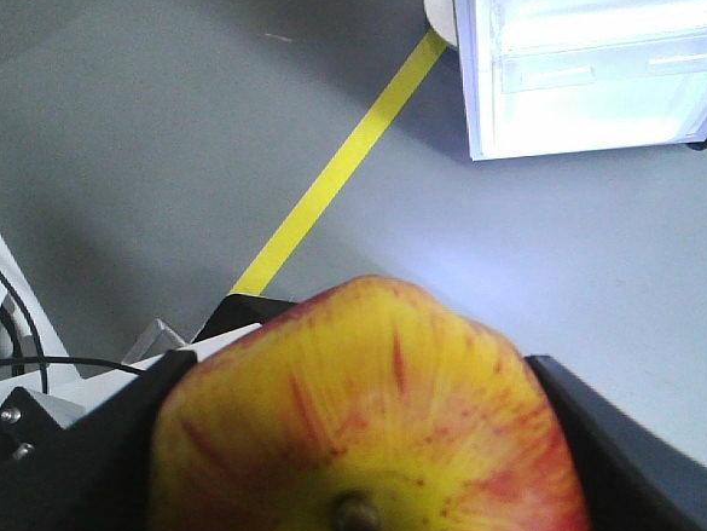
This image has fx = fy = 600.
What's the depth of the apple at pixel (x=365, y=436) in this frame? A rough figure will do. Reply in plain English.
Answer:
I'd say 9 cm.
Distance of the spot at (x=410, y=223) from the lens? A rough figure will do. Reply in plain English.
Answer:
About 111 cm from the camera.
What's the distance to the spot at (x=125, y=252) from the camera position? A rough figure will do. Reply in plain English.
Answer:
It's 123 cm away.
